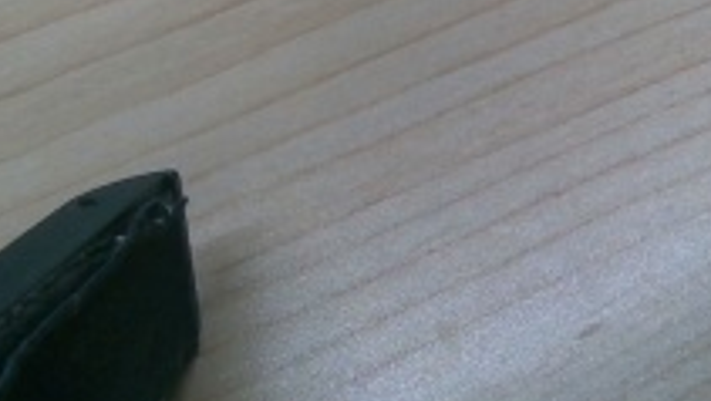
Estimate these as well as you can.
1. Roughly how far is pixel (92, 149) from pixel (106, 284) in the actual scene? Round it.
2 in
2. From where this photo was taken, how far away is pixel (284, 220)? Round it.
4 in
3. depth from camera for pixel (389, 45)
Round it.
5 in
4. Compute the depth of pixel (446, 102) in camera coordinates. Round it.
5 in
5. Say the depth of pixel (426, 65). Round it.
5 in
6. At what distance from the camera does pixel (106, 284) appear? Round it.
3 in
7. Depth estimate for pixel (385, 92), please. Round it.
5 in
